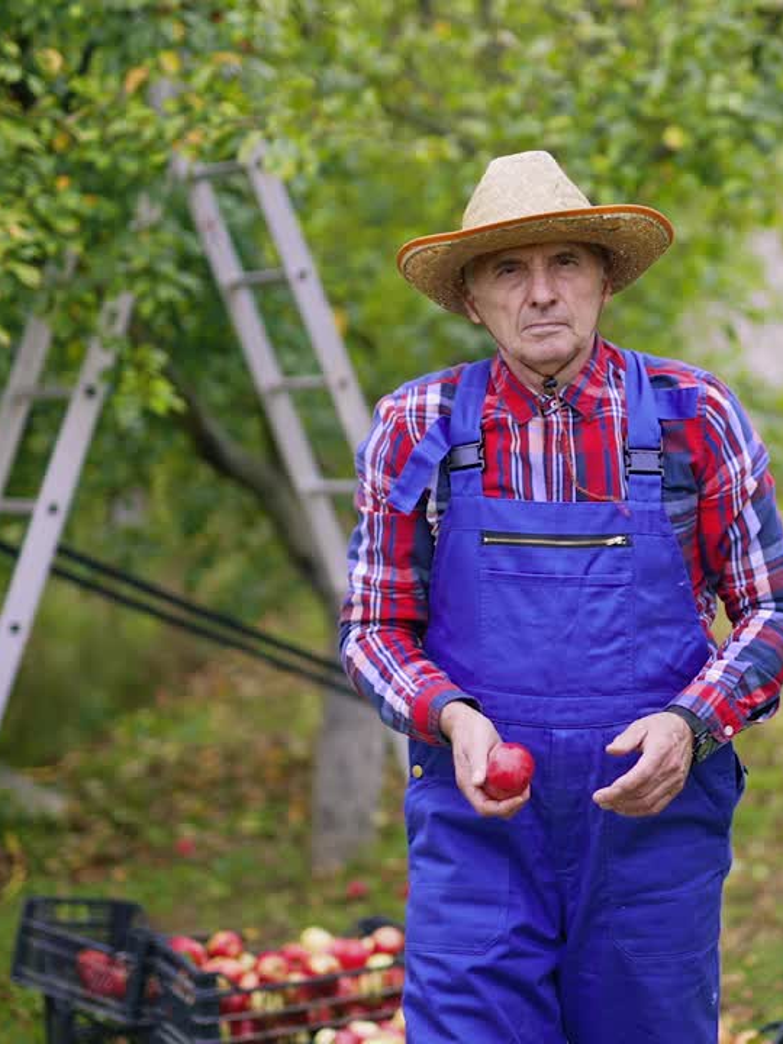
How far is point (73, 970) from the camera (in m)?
3.908
